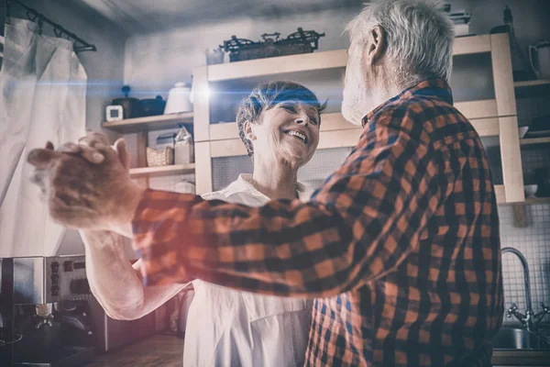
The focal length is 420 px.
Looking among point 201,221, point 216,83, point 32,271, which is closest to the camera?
point 201,221

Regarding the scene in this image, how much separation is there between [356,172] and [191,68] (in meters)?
2.96

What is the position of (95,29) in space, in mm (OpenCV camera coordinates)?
(-1277, -1094, 3002)

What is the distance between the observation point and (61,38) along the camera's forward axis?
2609 millimetres

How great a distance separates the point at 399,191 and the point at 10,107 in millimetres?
2196

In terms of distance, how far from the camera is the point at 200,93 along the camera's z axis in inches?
104

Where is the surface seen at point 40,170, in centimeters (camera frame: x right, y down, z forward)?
(-27, -2, 49)

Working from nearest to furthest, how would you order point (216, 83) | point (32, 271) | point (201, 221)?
point (201, 221) < point (32, 271) < point (216, 83)

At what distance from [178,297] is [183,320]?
17cm

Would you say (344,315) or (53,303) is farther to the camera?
(53,303)

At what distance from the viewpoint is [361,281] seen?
459 millimetres

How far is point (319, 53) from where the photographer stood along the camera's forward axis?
247cm

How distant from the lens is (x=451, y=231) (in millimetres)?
607

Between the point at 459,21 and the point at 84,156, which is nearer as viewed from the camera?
the point at 84,156

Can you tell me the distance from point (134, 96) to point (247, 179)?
2.20 meters

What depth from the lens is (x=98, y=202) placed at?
48cm

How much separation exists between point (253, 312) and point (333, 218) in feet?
2.64

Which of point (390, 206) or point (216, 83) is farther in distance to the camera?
point (216, 83)

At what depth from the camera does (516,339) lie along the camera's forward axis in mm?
2256

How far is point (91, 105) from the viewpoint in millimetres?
2908

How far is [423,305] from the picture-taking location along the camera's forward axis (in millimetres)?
616

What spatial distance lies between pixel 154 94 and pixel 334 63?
149cm

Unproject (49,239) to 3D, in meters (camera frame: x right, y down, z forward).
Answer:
(-1.24, 0.31, 2.32)
